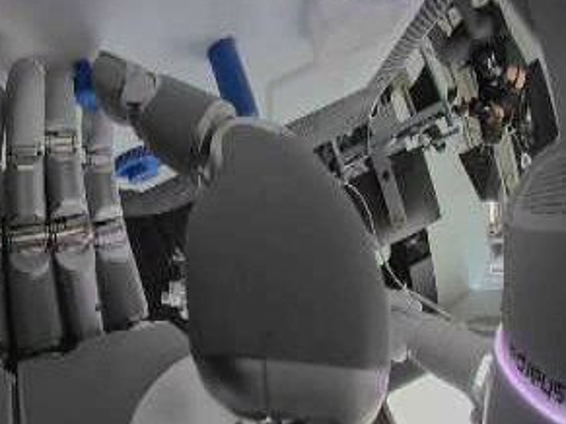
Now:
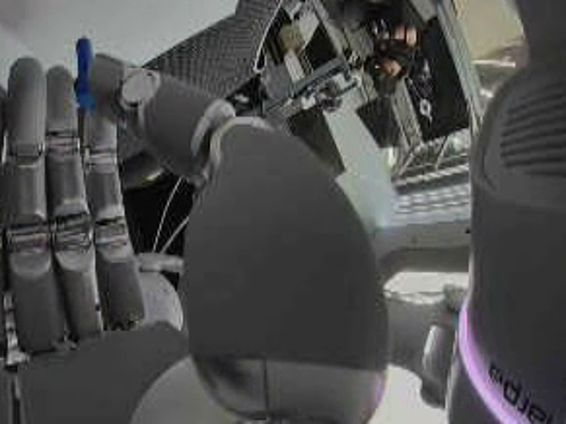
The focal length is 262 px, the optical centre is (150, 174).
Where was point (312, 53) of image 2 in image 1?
[417, 93]
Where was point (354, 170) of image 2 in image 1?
[450, 220]
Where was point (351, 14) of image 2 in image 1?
[457, 51]
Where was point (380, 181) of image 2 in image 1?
[476, 237]
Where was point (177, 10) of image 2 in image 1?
[337, 89]
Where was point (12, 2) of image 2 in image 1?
[278, 89]
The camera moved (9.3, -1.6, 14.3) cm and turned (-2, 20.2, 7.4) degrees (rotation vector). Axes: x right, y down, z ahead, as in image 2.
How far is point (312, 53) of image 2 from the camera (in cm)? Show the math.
Match in image 1: (417, 93)
Lens distortion: too large to triangulate
Depth ≈ 128.8 cm
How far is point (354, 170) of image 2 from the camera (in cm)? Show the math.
Match in image 1: (450, 220)
Lens distortion: too large to triangulate
Depth ≈ 303.1 cm
